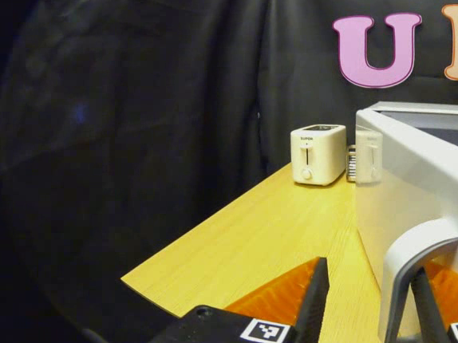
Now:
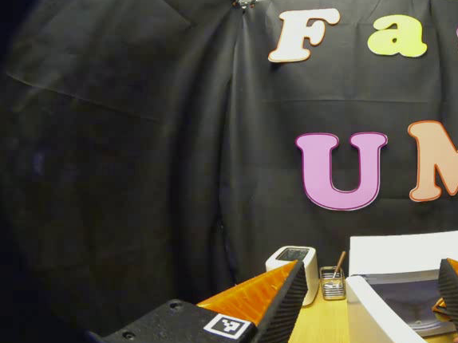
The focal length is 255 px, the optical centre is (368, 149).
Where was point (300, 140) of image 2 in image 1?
[336, 23]
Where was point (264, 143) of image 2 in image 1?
[302, 32]
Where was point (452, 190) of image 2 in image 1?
out of view
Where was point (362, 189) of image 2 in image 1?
[396, 66]
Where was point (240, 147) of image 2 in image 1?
[280, 37]
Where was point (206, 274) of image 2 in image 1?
[236, 160]
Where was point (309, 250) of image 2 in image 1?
[339, 127]
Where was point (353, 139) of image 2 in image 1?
[387, 19]
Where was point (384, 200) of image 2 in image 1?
[419, 78]
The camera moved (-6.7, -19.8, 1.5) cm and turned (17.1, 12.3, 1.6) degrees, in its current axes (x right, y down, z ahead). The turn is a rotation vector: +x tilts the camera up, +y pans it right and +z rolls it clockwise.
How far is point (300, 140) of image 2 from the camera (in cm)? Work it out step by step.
Match in image 1: (336, 23)
Lens distortion: too large to triangulate
Depth by eye ~ 83.7 cm
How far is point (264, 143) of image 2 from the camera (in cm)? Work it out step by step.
Match in image 1: (302, 32)
Lens distortion: too large to triangulate
Depth by eye ~ 83.1 cm
